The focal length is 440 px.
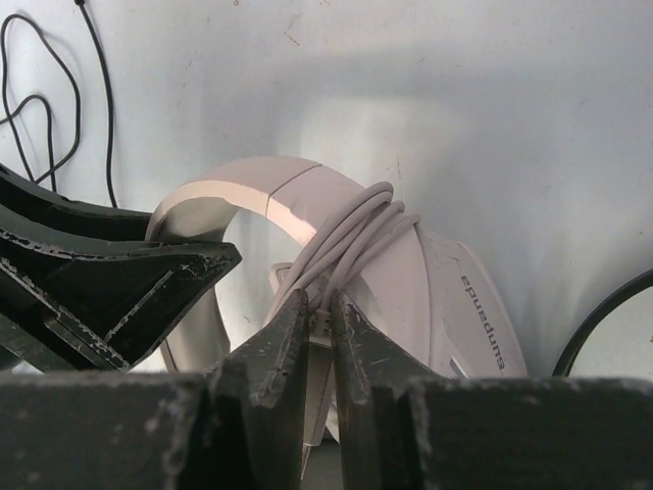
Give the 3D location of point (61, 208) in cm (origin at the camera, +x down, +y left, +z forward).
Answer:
(-1.8, 12.9, 21.0)

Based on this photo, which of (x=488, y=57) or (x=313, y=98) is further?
(x=313, y=98)

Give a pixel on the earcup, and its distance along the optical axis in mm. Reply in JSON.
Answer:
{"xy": [455, 286], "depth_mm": 177}

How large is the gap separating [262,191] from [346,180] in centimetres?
3.4

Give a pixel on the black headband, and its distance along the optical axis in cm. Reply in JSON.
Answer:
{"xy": [621, 293], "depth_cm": 17.9}

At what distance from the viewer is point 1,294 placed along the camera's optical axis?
0.557 feet

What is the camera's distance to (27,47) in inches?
18.02

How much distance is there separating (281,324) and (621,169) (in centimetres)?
15.7

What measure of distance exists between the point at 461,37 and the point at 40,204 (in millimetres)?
215

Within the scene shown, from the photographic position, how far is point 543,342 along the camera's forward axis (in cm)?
19.9

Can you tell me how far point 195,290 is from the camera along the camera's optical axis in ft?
0.753

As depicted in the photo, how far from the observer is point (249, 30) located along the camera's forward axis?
28.3cm

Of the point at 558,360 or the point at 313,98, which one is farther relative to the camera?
the point at 313,98

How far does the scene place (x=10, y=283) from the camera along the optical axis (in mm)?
169

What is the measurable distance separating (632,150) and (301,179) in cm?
13.3

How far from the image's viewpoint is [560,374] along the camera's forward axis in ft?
0.638

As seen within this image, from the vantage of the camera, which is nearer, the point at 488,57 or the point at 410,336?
the point at 410,336

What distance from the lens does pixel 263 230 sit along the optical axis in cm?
28.9

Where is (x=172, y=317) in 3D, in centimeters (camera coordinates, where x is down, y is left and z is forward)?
(3.7, 7.9, 22.3)
